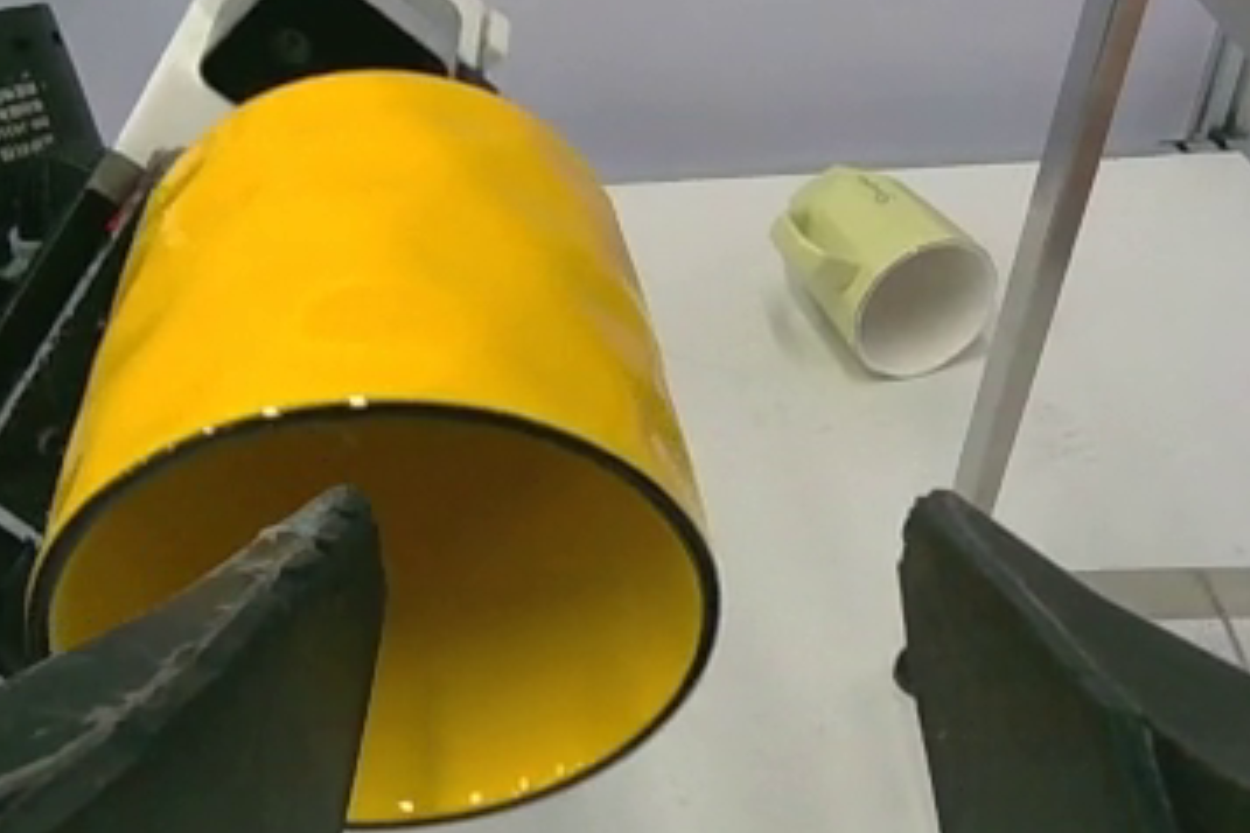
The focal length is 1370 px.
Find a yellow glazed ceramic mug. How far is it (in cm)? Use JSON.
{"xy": [383, 299], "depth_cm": 16.1}
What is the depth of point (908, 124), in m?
0.967
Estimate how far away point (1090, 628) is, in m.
0.100
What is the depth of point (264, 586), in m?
0.109
